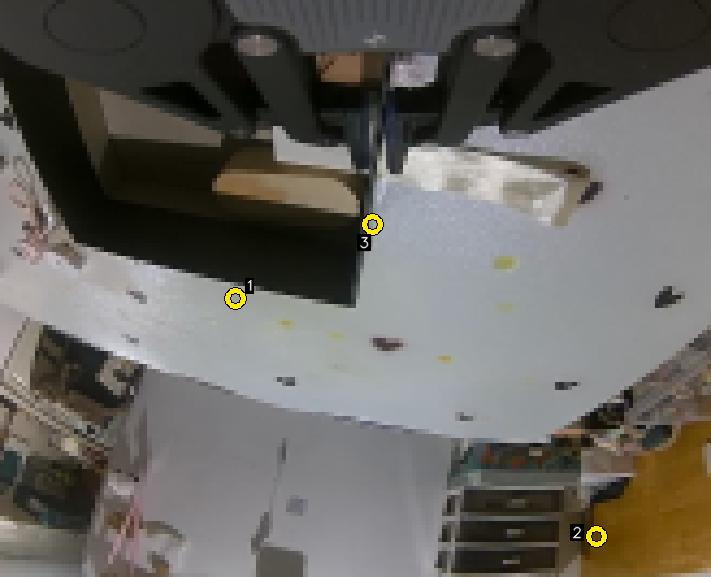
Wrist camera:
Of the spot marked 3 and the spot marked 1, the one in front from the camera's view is the spot marked 3.
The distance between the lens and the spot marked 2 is 39.9 inches.
